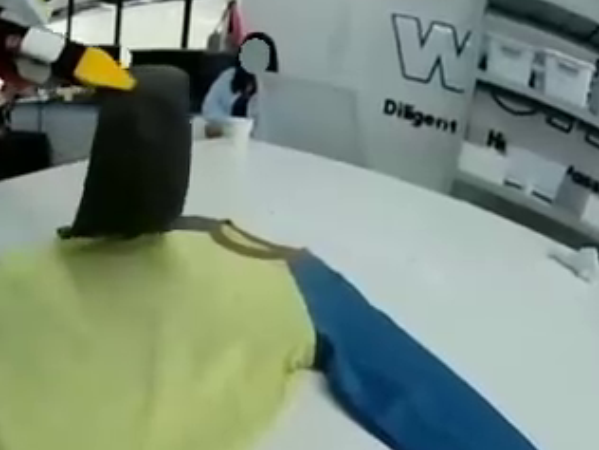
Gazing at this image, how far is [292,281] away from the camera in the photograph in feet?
1.420

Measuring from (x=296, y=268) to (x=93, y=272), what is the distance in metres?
0.225

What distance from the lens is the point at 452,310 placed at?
0.458m

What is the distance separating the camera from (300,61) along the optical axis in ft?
8.670

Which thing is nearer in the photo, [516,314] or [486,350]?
[486,350]

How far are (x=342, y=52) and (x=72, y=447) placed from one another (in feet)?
9.198

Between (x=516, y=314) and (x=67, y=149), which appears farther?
(x=67, y=149)

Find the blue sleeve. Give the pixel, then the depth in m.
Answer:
[436, 409], 0.287 m

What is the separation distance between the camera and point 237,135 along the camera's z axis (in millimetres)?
1138

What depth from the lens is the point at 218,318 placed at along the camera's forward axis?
1.105 feet

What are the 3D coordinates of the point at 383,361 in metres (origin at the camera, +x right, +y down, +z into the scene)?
(0.077, 0.116, 0.333)

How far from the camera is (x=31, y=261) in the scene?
37.0cm

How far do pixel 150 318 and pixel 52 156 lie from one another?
2.521 m

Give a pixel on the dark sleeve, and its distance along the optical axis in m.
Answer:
(133, 162), 0.315 m

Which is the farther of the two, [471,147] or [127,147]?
[471,147]

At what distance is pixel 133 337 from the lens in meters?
0.295

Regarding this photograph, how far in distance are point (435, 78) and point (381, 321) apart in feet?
8.251

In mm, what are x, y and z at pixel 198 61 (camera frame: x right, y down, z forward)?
(-836, -1507, 3352)

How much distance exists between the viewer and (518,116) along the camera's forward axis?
2308 millimetres
